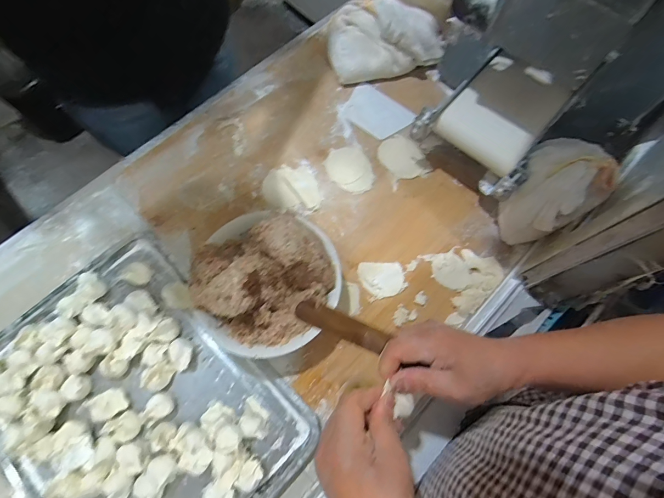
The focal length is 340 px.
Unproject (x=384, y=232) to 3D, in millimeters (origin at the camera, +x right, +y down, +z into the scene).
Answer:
(86, -26, 553)

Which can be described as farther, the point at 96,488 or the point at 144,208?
the point at 144,208

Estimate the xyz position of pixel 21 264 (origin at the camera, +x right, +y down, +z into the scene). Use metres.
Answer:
(-0.497, 0.025, 0.546)

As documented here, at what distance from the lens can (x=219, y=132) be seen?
60.6cm

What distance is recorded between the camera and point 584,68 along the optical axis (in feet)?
1.239

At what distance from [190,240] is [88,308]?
175mm

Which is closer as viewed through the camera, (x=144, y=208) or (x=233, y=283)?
(x=233, y=283)

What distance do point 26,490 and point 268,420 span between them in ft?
1.034

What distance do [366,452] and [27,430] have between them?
0.454m

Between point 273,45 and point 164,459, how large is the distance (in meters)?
1.740

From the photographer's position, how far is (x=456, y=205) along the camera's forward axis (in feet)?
1.871

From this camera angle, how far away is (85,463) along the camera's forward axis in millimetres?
427

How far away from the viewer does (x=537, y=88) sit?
53.2cm

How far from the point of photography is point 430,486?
364 mm

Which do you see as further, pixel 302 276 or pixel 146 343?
pixel 146 343

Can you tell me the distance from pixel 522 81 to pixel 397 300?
1.295ft

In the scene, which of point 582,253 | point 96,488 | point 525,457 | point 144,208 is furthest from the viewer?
point 144,208

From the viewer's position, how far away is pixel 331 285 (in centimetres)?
44.2

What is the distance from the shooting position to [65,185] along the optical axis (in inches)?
57.45

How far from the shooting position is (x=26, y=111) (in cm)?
137.2

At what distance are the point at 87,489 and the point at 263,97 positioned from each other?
632 millimetres

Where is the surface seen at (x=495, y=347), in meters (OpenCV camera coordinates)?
(0.152, 0.092, 0.319)

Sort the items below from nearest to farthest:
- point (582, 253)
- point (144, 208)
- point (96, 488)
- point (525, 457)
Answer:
point (525, 457)
point (582, 253)
point (96, 488)
point (144, 208)
